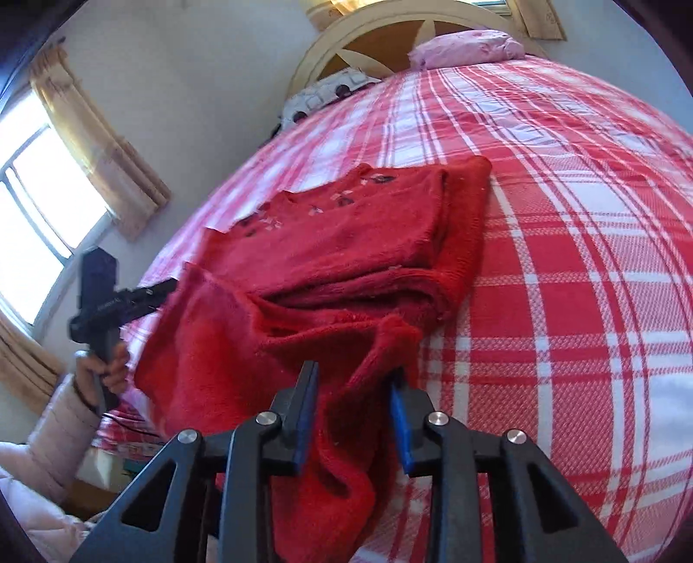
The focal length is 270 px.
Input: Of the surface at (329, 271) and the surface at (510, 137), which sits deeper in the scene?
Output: The surface at (510, 137)
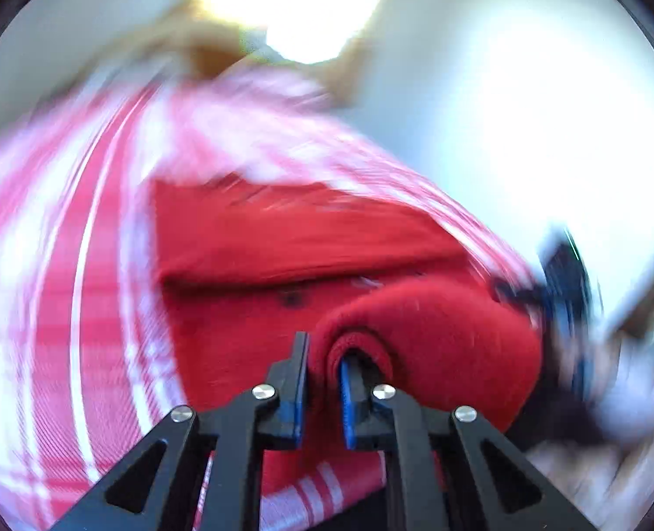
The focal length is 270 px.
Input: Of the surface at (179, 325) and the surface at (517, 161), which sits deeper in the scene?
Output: The surface at (517, 161)
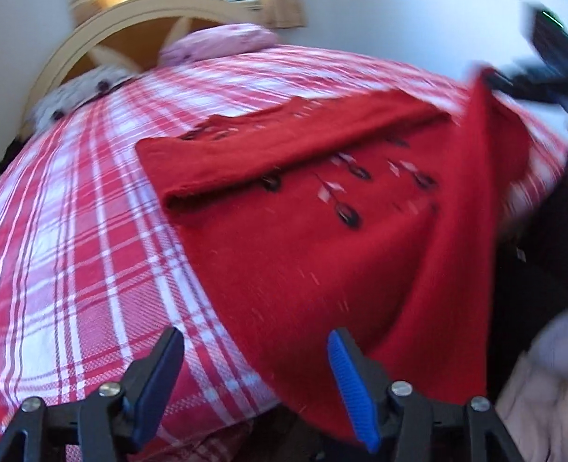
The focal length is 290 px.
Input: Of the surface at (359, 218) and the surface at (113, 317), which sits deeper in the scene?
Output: The surface at (359, 218)
